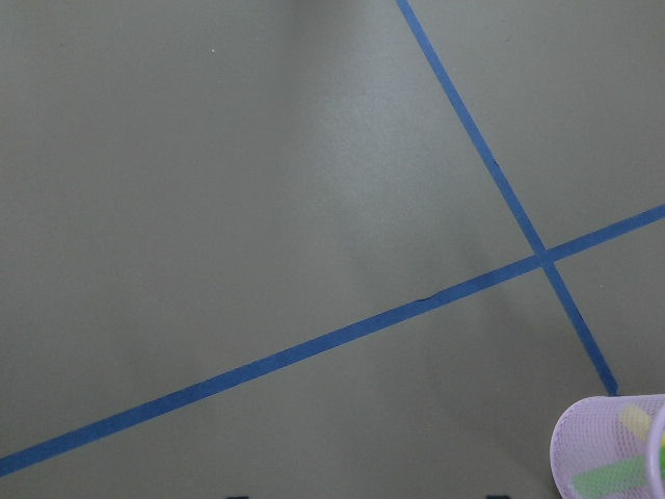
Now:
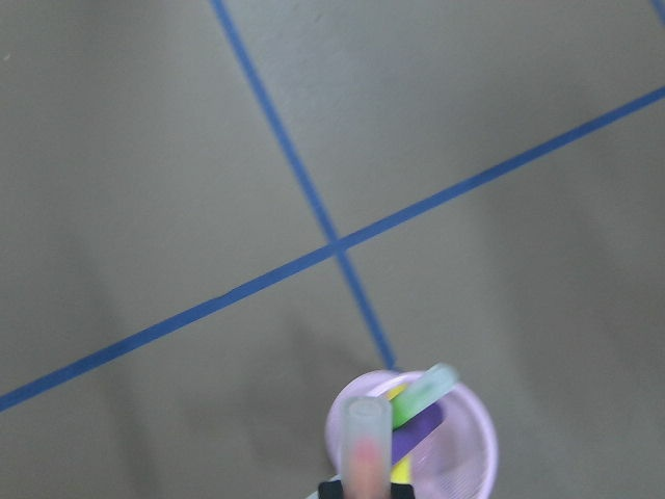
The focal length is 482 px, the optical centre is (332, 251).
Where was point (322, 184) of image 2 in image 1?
[525, 193]
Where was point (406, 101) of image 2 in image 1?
[602, 120]
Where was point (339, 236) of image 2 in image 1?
[547, 247]
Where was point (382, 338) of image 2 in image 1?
[602, 359]
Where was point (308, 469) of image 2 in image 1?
out of view
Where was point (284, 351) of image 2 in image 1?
[497, 365]
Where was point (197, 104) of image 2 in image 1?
[399, 109]
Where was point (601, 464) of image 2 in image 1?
out of view
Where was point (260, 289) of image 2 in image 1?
[468, 295]
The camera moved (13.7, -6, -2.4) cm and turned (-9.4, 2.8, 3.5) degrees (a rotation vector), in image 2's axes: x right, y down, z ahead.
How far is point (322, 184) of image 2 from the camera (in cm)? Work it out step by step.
Same point in image 1: (525, 193)
Lens distortion: small
Corrected for the turn = (525, 193) rotated by (9.4, -2.8, -3.5) degrees = (498, 101)
Disparity in x = 498 - 322 = 176 px
Pixels from centre = 498 - 332 = 166 px
Depth = (focal length * move right - pixels from centre * move ahead) / disparity = (482 * 13.7 - 166 * (-2.4)) / 176 = (6603.4 - (-398.4)) / 176 = 7001.8 / 176 = 39.8 cm
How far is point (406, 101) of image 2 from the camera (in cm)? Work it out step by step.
Same point in image 1: (602, 120)
Lens distortion: small
Corrected for the turn = (602, 120) rotated by (9.4, -2.8, -3.5) degrees = (576, 18)
Disparity in x = 576 - 406 = 170 px
Pixels from centre = 576 - 332 = 244 px
Depth = (focal length * move right - pixels from centre * move ahead) / disparity = (482 * 13.7 - 244 * (-2.4)) / 170 = (6603.4 - (-585.6)) / 170 = 7189 / 170 = 42.3 cm
